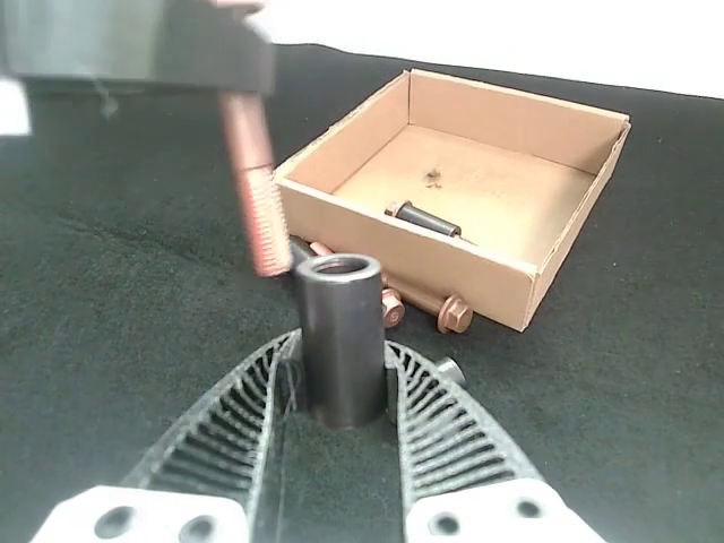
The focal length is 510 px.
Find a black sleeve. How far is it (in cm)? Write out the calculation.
Pixel: (341, 328)
Edges: (335, 253), (351, 426)
Span in pixels = sqrt((351 - 335)^2 + (426 - 253)^2) = 174 px
True span ≈ 3.9 cm
Depth = focal length * true span / span in pixels = 510 * 3.9 / 174 = 11.4 cm
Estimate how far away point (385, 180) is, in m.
0.356
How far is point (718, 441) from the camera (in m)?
0.211
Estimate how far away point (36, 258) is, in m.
0.340
